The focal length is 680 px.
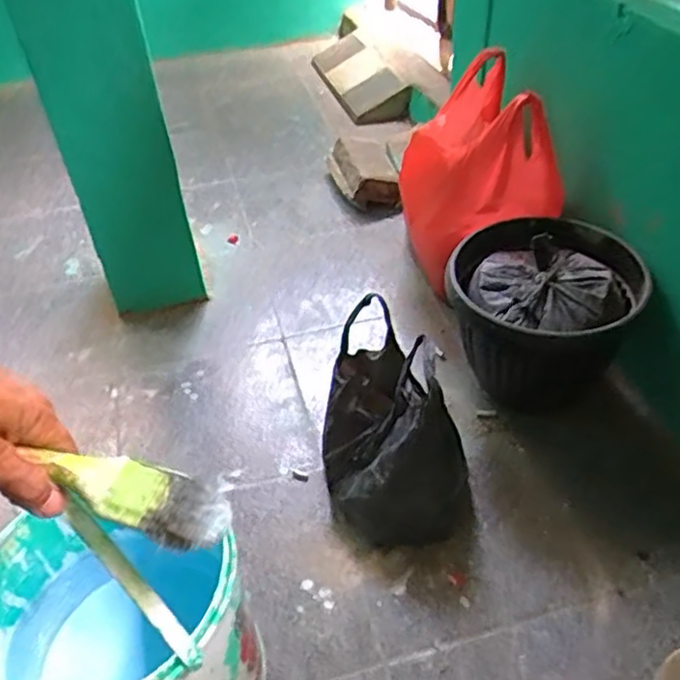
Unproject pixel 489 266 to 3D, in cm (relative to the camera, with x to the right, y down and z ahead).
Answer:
(24.2, -12.0, 109.4)

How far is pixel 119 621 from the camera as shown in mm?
584

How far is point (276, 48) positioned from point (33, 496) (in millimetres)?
2616

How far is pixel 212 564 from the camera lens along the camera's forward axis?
0.455m

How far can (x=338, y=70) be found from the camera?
2.223 metres

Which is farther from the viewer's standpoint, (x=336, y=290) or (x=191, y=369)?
(x=336, y=290)

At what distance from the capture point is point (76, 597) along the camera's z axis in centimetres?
58.0

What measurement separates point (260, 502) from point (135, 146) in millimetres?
612

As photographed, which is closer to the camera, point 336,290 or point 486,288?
point 486,288

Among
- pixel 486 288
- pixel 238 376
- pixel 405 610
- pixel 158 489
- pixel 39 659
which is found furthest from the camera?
pixel 238 376

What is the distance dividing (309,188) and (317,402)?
2.486 feet

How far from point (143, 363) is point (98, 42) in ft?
1.829

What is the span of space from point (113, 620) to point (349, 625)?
0.379 metres

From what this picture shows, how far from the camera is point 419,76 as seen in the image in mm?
2027

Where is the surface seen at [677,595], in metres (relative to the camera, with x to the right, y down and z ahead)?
(0.430, 0.325, 0.860)

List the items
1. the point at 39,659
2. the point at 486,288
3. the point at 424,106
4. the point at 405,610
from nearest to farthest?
1. the point at 39,659
2. the point at 405,610
3. the point at 486,288
4. the point at 424,106

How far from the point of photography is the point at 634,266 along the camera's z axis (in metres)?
1.040

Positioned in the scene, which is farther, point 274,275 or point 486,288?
point 274,275

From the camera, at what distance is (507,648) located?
83.9 centimetres

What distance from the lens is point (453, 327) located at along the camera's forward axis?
1298 millimetres

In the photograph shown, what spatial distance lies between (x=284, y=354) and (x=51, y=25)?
0.648 metres

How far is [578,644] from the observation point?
2.739 feet

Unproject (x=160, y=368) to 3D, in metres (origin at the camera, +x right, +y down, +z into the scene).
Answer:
(-0.333, 0.053, 1.256)
